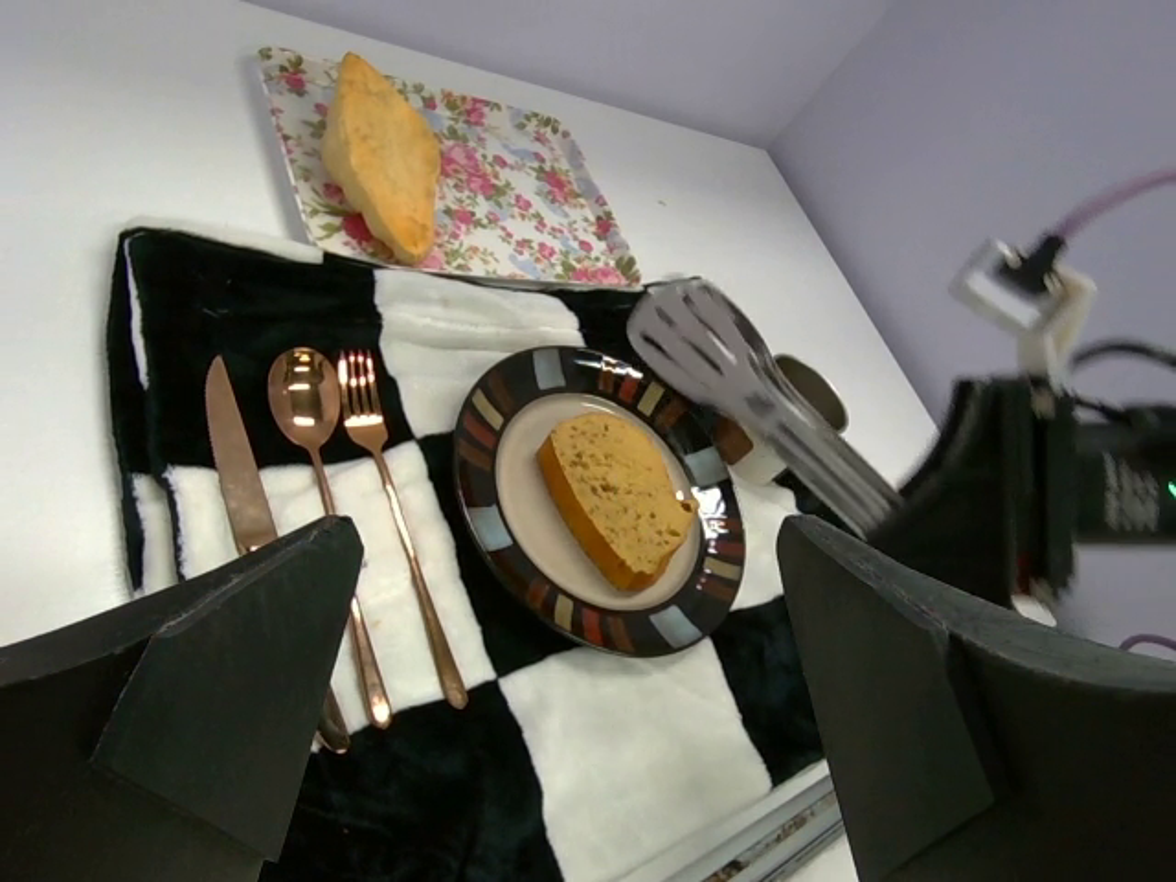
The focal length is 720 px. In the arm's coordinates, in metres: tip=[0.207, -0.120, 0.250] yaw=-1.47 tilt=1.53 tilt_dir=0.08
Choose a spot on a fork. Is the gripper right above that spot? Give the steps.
Fork: pixel (364, 427)
Where the gripper would land: (305, 762)
Gap right in the picture ≈ -0.009 m (measured in the arm's xy plane; from this camera angle, the point appears right of the landing spot)
Gap up in the picture ≈ 0.182 m
Picture right, in the arm's axes = (cos(yaw), sin(yaw)) = (cos(-1.47), sin(-1.47)) = (0.101, -0.995)
Picture up, in the arm's axes = (-sin(yaw), cos(yaw)) = (0.995, 0.101)
Move = gap right · picture right + gap up · picture up = -0.009 · (0.101, -0.995) + 0.182 · (0.995, 0.101) = (0.180, 0.027) m
New position = tip + move = (0.207, -0.120) + (0.180, 0.027) = (0.387, -0.093) m
Length of the move = √(0.180² + 0.027²) = 0.182 m
Lined up (within 0.02 m)? 0.182 ≥ 0.02, so no
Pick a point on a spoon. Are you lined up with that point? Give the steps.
Spoon: pixel (304, 384)
Where the gripper would land: (305, 762)
Gap right in the picture ≈ -0.048 m
Gap up in the picture ≈ 0.185 m
Picture right, in the arm's axes = (cos(yaw), sin(yaw)) = (cos(-1.47), sin(-1.47)) = (0.101, -0.995)
Picture up, in the arm's axes = (-sin(yaw), cos(yaw)) = (0.995, 0.101)
Move = gap right · picture right + gap up · picture up = -0.048 · (0.101, -0.995) + 0.185 · (0.995, 0.101) = (0.179, 0.066) m
New position = tip + move = (0.207, -0.120) + (0.179, 0.066) = (0.386, -0.054) m
Length of the move = √(0.179² + 0.066²) = 0.191 m
Lined up (within 0.02 m)? 0.191 ≥ 0.02, so no
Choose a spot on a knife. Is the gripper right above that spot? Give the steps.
Knife: pixel (243, 491)
Where the gripper would land: (305, 762)
Gap right in the picture ≈ -0.059 m
Gap up in the picture ≈ 0.120 m
Picture right, in the arm's axes = (cos(yaw), sin(yaw)) = (cos(-1.47), sin(-1.47)) = (0.101, -0.995)
Picture up, in the arm's axes = (-sin(yaw), cos(yaw)) = (0.995, 0.101)
Move = gap right · picture right + gap up · picture up = -0.059 · (0.101, -0.995) + 0.120 · (0.995, 0.101) = (0.113, 0.071) m
New position = tip + move = (0.207, -0.120) + (0.113, 0.071) = (0.320, -0.049) m
Length of the move = √(0.113² + 0.071²) = 0.133 m
Lined up (within 0.02 m)? 0.133 ≥ 0.02, so no
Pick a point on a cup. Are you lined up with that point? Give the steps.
Cup: pixel (748, 458)
Where the gripper would land: (305, 762)
Gap right in the picture ≈ 0.276 m
Gap up in the picture ≈ 0.252 m
Picture right, in the arm's axes = (cos(yaw), sin(yaw)) = (cos(-1.47), sin(-1.47)) = (0.101, -0.995)
Picture up, in the arm's axes = (-sin(yaw), cos(yaw)) = (0.995, 0.101)
Move = gap right · picture right + gap up · picture up = 0.276 · (0.101, -0.995) + 0.252 · (0.995, 0.101) = (0.279, -0.249) m
New position = tip + move = (0.207, -0.120) + (0.279, -0.249) = (0.486, -0.369) m
Length of the move = √(0.279² + (-0.249)²) = 0.374 m
Lined up (within 0.02 m)? 0.374 ≥ 0.02, so no
